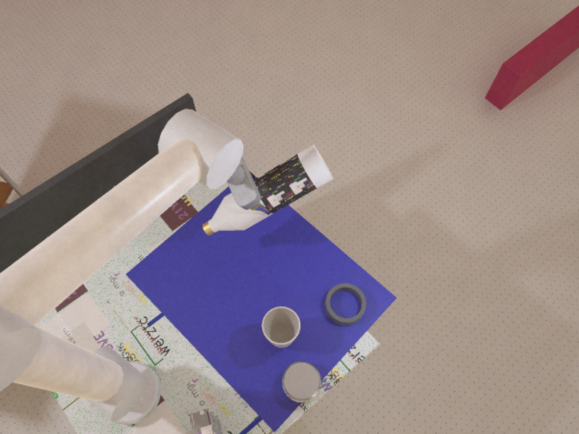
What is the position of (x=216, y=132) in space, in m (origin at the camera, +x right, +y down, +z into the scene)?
(-0.121, -0.141, 0.862)

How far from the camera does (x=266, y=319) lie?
1152 millimetres

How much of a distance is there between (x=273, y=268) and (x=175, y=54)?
1.572m

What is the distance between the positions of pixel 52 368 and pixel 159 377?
48.5cm

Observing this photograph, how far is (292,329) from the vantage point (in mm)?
1208

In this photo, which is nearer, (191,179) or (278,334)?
(191,179)

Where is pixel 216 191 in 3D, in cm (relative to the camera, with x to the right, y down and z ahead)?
(-19.5, -6.9, 138.7)

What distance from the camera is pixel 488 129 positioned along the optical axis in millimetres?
2276

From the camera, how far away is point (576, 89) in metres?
2.375

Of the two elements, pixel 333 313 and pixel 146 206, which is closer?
pixel 146 206

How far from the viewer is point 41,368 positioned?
68.9cm

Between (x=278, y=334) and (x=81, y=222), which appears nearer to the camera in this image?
(x=81, y=222)

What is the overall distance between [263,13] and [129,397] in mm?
2108

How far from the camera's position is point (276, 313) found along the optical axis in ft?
3.836

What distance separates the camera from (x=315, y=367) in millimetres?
1150

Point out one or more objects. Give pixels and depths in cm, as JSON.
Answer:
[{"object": "can", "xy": [301, 382], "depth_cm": 113.4}, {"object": "cup", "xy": [280, 326], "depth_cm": 121.9}]

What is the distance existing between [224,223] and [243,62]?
149.0 cm

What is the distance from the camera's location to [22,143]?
224.7 centimetres
